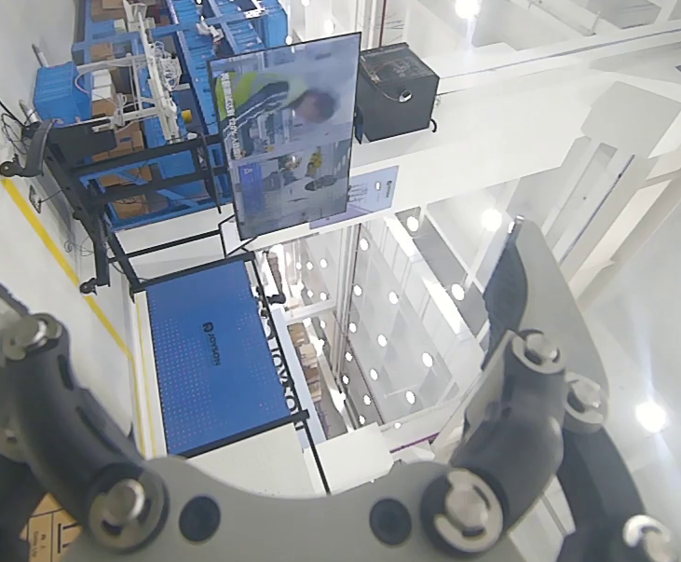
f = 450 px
Q: For the log: distance between the surface at column 577, row 212 and the surface at column 565, row 147?
A: 1.10 m
Q: For the log: distance between the surface at column 595, row 71 and the surface at column 110, row 226?
A: 4.38 m
Q: For the log: distance between the surface at column 266, row 448 and the surface at column 45, row 253?
A: 1.93 m
Q: Estimate how far from the lens the surface at column 242, row 61 is.
A: 1.95 m
